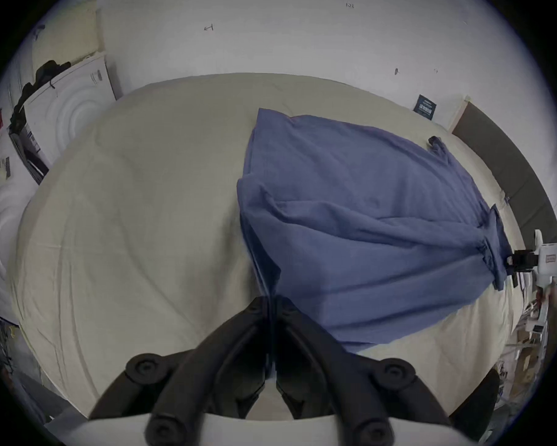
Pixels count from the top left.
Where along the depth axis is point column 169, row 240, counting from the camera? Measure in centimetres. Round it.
around 15 centimetres
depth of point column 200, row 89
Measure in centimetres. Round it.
around 41 centimetres
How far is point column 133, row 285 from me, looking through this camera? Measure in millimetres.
around 123 millimetres
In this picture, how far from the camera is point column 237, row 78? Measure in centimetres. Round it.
around 52 centimetres
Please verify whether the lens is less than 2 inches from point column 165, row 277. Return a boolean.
false
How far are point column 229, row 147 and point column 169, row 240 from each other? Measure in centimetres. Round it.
around 15 centimetres
